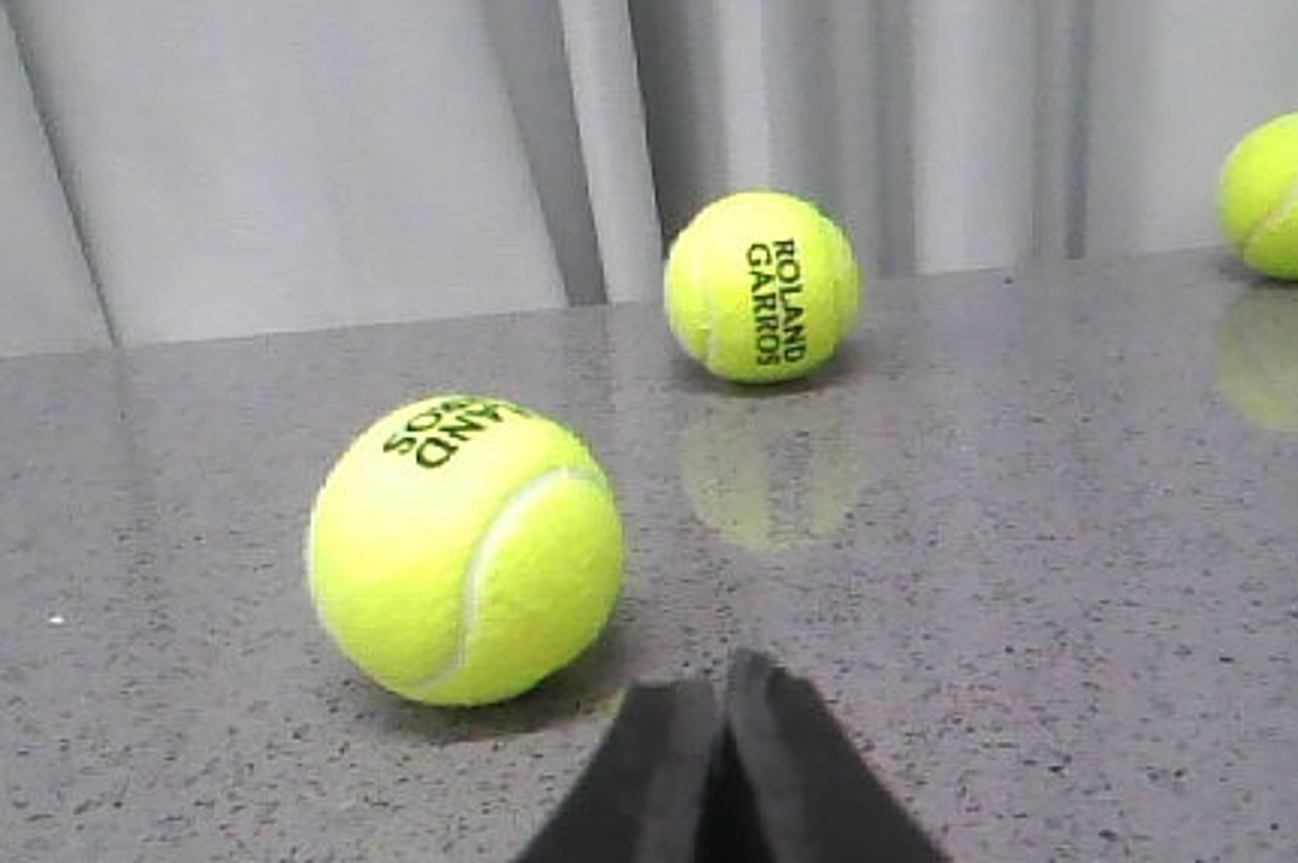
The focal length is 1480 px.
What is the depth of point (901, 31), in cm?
64.8
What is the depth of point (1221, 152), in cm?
65.7
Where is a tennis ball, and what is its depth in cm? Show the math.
Location: (466, 538)
Endpoints: (306, 550), (623, 550)
Size in the image = 623 − 306 = 317 px
True size ≈ 6.8 cm
Distance from the camera = focal length × true size / size in the image = 1480 × 6.8 / 317 = 31.7 cm
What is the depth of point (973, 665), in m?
0.33
